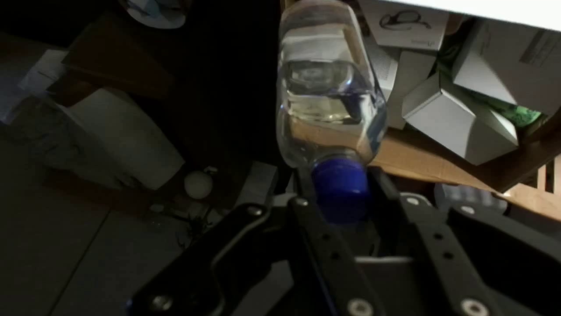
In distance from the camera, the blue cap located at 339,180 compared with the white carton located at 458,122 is closer.
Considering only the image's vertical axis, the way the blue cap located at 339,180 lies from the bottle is down.
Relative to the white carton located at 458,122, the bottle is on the left in the image.
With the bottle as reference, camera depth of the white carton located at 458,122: farther.
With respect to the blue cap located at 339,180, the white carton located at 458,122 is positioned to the right in the frame.
